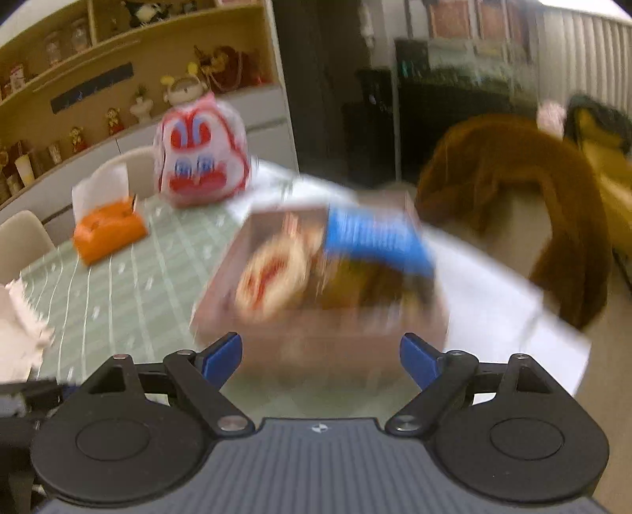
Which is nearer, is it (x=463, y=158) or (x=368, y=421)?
(x=368, y=421)

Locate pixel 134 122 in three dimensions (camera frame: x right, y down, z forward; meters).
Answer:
(-0.963, -0.749, 1.179)

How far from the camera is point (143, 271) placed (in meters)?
0.404

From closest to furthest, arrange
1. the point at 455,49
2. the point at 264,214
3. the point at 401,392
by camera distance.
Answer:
the point at 401,392, the point at 264,214, the point at 455,49

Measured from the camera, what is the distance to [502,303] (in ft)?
0.860

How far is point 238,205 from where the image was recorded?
0.536 m

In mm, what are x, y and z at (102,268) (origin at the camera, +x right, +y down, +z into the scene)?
(-393, 4, 430)

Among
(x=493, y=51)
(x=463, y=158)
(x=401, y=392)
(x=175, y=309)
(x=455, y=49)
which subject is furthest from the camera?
(x=455, y=49)

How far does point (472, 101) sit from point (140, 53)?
200.1 cm

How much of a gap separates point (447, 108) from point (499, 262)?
1640 mm

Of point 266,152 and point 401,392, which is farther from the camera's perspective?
point 266,152

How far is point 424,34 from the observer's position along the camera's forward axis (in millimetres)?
1843

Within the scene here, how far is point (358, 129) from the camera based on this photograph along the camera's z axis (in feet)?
7.469

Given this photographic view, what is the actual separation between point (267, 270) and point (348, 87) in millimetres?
2655

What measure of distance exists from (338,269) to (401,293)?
0.059 metres

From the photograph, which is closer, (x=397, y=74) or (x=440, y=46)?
(x=440, y=46)

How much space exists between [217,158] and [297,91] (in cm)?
269.3

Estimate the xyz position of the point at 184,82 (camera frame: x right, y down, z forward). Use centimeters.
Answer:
(-69.7, -94.6, 118.9)

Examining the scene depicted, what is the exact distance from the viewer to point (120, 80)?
104.7 cm

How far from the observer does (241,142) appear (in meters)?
0.539

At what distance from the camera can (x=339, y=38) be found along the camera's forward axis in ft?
6.837

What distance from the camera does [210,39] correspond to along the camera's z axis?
119.0cm

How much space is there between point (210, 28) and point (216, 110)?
1280 mm
